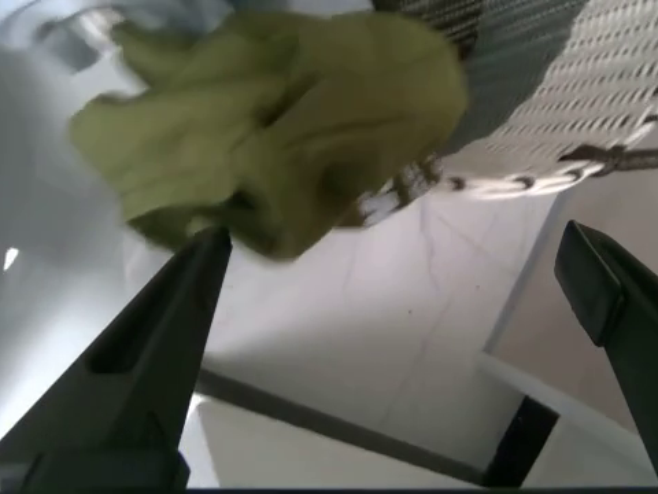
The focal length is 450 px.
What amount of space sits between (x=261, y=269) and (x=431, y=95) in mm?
555

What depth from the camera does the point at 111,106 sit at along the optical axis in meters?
0.17

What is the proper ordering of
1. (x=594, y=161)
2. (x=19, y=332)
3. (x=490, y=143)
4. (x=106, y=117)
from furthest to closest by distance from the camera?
(x=19, y=332) > (x=490, y=143) > (x=594, y=161) > (x=106, y=117)

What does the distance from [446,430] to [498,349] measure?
21.4cm

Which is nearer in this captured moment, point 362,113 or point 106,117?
point 362,113

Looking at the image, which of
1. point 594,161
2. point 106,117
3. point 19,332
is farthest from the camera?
point 19,332

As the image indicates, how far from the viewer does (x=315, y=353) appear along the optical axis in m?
0.77

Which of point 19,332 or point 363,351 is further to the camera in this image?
point 363,351

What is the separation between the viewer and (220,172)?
0.16 meters

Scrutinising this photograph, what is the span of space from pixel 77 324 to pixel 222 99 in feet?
1.83

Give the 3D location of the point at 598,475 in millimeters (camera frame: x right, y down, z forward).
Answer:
(521, 442, 811)

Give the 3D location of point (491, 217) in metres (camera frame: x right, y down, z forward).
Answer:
(0.322, -0.059, 0.857)

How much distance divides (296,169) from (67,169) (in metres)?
0.52

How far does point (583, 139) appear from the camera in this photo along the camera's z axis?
0.28 metres

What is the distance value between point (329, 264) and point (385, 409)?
1.092 feet

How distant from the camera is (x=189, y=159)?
6.66 inches

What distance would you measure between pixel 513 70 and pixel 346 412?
24.99 inches

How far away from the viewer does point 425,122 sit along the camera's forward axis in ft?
0.52

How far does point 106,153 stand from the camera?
18.0 centimetres

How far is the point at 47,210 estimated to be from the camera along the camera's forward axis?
563 millimetres

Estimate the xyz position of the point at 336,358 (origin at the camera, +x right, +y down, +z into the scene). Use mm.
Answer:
(14, 198, 786)

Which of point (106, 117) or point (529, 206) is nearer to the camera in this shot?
point (106, 117)

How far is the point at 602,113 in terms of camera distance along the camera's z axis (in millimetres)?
302
